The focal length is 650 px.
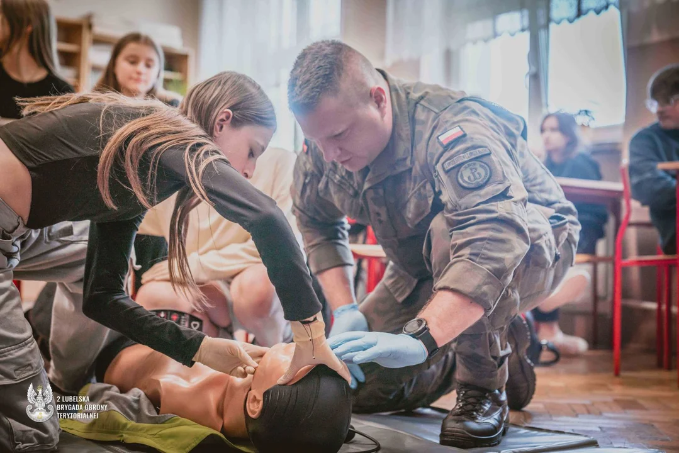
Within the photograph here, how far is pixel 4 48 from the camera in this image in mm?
2594

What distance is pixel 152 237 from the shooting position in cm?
232

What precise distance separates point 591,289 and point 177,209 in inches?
121

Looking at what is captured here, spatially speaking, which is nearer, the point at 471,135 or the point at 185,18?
the point at 471,135

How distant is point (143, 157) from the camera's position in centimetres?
122

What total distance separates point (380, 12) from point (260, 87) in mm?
3539

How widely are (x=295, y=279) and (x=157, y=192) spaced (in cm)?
36

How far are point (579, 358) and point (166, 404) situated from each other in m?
2.39

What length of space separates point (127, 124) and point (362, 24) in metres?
3.84

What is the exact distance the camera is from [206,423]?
142cm

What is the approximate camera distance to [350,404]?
4.10 ft

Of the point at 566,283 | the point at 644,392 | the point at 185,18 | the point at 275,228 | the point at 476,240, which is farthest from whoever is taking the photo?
the point at 185,18

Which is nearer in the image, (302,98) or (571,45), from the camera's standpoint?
(302,98)

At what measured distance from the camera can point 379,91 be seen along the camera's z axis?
1586 mm

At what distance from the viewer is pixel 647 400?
2162 millimetres

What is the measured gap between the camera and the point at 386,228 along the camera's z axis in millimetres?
1721

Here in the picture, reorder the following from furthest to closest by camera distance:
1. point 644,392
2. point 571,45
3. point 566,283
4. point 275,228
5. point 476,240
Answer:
point 571,45, point 566,283, point 644,392, point 476,240, point 275,228

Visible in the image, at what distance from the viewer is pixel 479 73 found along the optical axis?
13.5 feet

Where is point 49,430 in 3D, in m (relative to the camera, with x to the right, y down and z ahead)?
(-0.57, 0.40, 1.28)

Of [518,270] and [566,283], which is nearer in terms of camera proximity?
[518,270]

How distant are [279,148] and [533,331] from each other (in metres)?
1.21

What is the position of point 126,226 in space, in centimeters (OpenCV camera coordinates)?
(-48, 0, 149)

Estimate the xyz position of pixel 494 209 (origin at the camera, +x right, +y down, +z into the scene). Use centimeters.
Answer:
(31, -3, 132)
